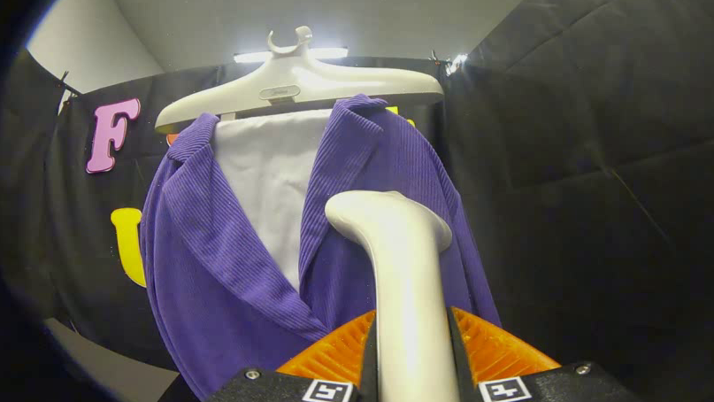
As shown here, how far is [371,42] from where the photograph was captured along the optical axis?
256.5cm

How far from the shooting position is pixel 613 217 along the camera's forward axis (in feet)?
1.30

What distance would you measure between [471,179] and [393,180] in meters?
0.78

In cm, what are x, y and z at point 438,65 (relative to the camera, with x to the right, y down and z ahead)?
(35.0, -71.8, 115.8)

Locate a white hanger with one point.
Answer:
(295, 87)

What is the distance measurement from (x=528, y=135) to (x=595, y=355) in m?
0.67

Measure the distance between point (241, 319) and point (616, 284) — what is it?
62.5cm

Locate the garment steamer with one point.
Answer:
(407, 315)

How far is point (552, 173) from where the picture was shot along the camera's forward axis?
565 millimetres

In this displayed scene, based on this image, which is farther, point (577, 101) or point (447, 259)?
point (577, 101)

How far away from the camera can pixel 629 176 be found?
13.87 inches

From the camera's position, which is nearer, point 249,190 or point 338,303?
point 338,303

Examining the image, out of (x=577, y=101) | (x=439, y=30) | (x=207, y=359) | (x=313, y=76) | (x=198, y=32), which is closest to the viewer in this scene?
(x=207, y=359)

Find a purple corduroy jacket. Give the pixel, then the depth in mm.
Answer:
(212, 270), 227 mm

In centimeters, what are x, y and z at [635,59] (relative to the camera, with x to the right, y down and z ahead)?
(49.3, -29.8, 27.6)

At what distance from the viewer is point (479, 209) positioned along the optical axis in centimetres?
89.5

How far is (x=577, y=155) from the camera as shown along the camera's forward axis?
0.48 metres

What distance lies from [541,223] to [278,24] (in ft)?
8.79

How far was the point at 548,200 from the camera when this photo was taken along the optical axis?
1.906 ft

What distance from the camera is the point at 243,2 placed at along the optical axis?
167.0 cm
